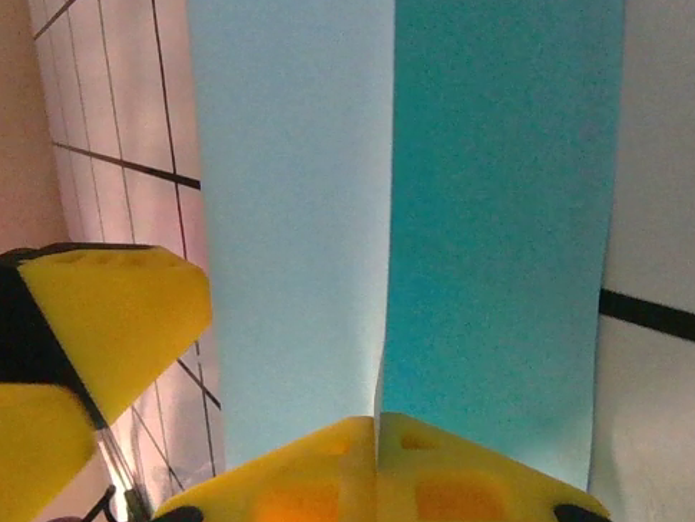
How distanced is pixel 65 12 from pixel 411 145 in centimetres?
38.8

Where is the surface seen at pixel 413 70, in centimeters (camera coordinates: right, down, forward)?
(1.2, -3.3, 9.8)

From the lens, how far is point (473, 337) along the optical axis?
101 mm

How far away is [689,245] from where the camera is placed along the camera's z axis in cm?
7.0

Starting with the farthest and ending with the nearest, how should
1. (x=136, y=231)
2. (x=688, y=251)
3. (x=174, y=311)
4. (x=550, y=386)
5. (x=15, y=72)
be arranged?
(x=15, y=72) > (x=136, y=231) > (x=174, y=311) > (x=550, y=386) > (x=688, y=251)

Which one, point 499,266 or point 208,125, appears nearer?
point 499,266

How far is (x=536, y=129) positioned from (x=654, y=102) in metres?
0.017

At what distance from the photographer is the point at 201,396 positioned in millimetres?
280

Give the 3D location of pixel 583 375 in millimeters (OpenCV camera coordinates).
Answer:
(37, 18, 87)

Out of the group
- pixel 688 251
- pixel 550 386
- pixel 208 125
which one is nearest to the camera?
pixel 688 251

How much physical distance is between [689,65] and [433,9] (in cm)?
4.2

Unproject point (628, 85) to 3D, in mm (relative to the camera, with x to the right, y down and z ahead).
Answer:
(37, -23, 72)

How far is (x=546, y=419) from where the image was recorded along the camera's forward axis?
0.310 feet

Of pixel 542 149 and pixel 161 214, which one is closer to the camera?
pixel 542 149

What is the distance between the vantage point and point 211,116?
19.4 centimetres

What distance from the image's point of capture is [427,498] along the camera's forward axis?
0.231 feet

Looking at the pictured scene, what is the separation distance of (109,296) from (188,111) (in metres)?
0.083

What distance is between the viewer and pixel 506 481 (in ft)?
0.224

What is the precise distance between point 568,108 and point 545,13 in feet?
0.045

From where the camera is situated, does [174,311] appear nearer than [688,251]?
No

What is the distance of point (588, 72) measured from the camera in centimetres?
7.5

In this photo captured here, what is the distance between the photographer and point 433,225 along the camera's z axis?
0.102 meters
